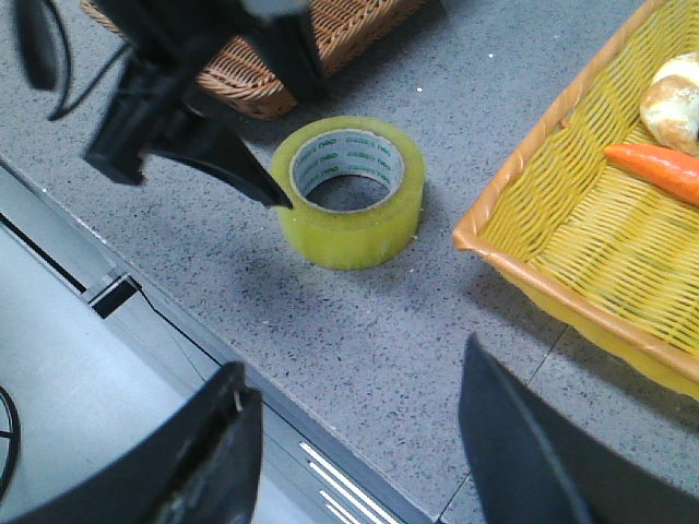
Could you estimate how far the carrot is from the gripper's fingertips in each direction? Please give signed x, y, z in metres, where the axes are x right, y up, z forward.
(0.225, 0.089, 0.270)

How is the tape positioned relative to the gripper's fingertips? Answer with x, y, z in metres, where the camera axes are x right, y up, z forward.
(-0.008, 0.111, 0.298)

